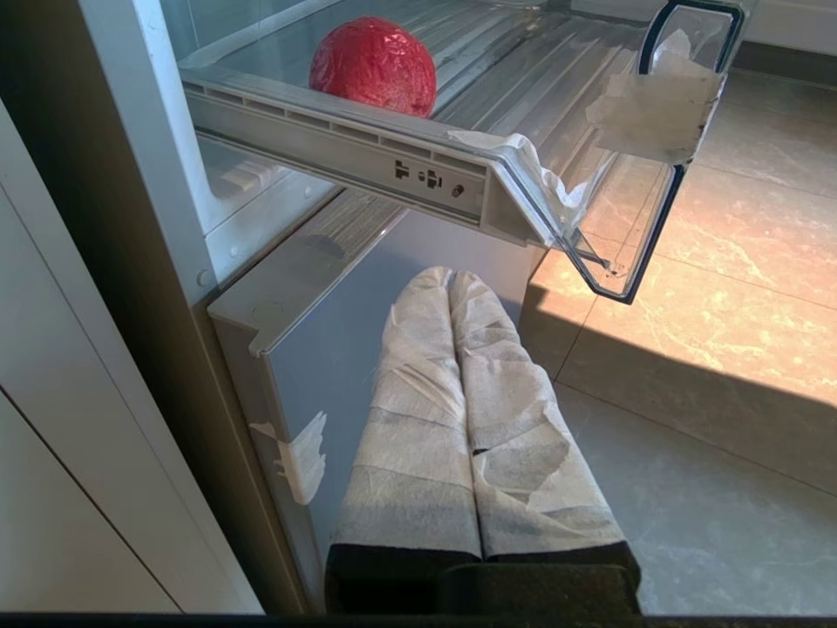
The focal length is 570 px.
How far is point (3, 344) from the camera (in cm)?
26.2
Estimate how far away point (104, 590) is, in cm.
39.2
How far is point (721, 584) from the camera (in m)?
1.029
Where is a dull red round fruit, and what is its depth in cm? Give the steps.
Position in the image: (372, 62)
Opposite edges: (318, 47), (435, 76)
Size in pixels = √((435 - 318)² + (76 - 47)²) = 121 px
Physical size ≈ 7.0 cm
Depth = focal length · physical size / size in pixels = 570 · 7.0 / 121 = 33.0 cm
